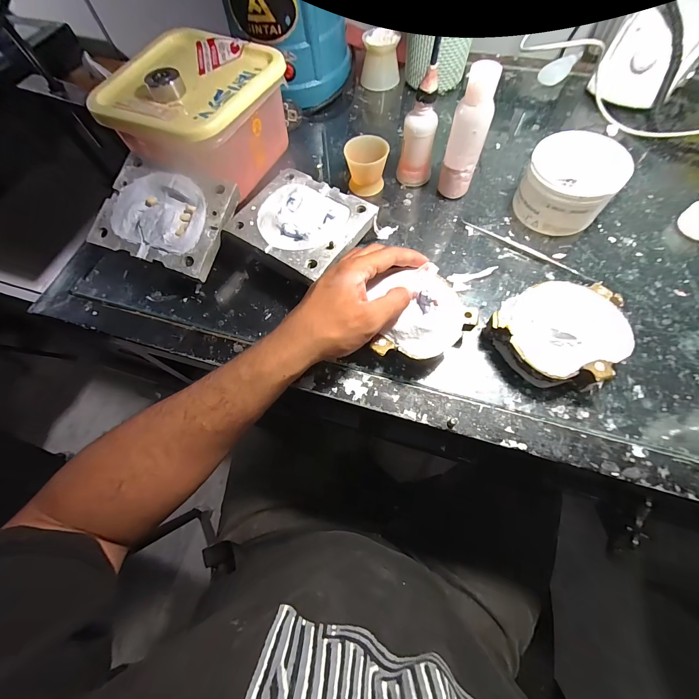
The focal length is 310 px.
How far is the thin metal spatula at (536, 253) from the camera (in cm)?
35.0
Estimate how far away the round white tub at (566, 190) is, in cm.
34.2
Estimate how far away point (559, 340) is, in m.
0.272
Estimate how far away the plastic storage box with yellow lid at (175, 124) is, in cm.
37.5
